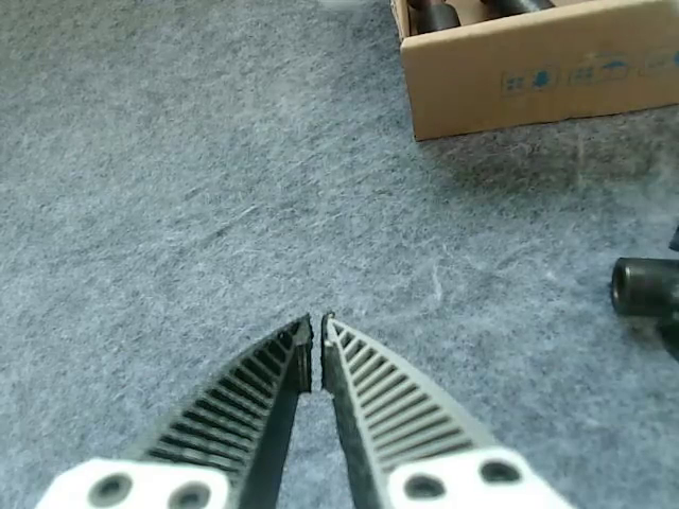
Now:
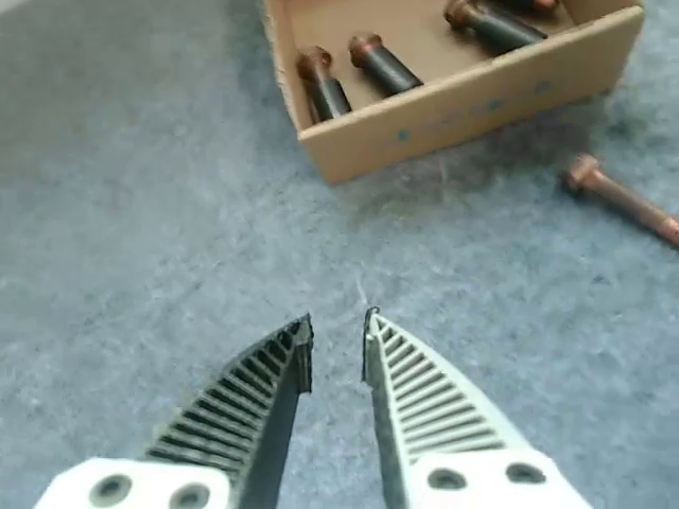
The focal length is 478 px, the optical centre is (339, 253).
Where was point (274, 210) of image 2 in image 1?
[339, 158]
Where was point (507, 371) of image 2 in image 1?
[639, 442]
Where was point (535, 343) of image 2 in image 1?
out of view
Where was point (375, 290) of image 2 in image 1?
[456, 284]
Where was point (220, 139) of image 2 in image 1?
[289, 64]
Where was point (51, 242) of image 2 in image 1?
[63, 149]
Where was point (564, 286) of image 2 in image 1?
out of view
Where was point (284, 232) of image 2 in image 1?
[347, 188]
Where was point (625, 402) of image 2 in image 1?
out of view
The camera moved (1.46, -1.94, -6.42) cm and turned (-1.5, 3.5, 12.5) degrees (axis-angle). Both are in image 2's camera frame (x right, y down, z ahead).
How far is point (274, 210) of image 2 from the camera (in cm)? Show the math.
Match in image 1: (339, 158)
Lens distortion: small
With the camera's turn undone = (339, 158) rotated by (1.5, -3.5, -12.5) degrees = (288, 150)
Disparity in y = 150 - 210 = -60 px
Pixels from centre = 150 - 253 = -103 px
Depth = (focal length × move down - pixels from centre × move ahead) / disparity = (478 × (-1.94) - (-103) × (-6.42)) / (-60) = (-927.32 - 661.26) / (-60) = -1588.58 / (-60) = 26.5 cm
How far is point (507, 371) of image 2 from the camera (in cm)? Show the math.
Match in image 1: (639, 442)
Lens distortion: small
With the camera's turn undone = (639, 442) rotated by (1.5, -3.5, -12.5) degrees = (628, 358)
Disparity in x = 628 - 507 = 121 px
Pixels from centre = 628 - 339 = 289 px
Depth = (focal length × move right - pixels from centre × move ahead) / disparity = (478 × 1.46 - 289 × (-6.42)) / 121 = (697.88 - (-1855.38)) / 121 = 2553.26 / 121 = 21.1 cm
